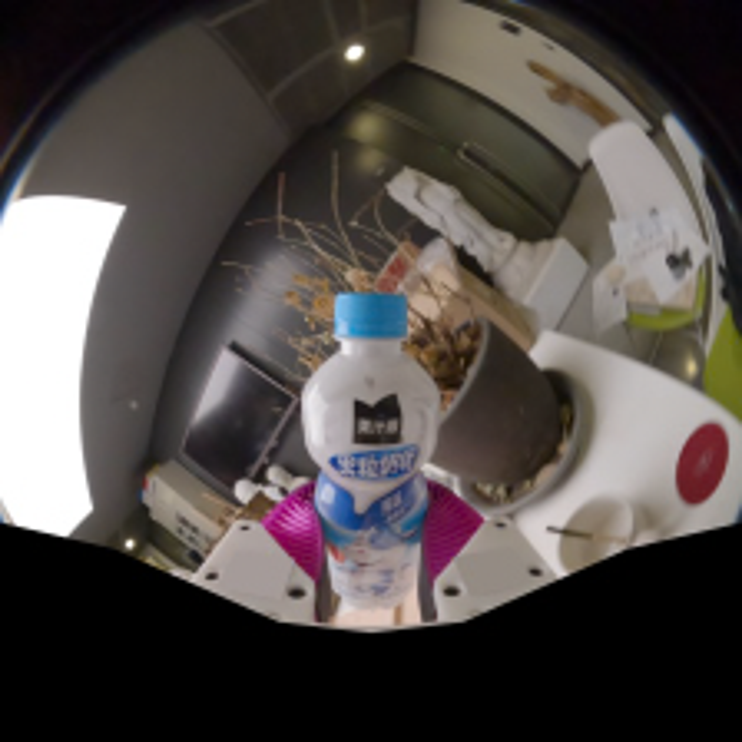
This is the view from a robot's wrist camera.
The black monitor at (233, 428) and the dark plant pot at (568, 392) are 2.933 meters apart.
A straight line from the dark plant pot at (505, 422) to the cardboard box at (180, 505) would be 3.966 meters long.
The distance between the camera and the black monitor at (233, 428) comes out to 2.675 meters.
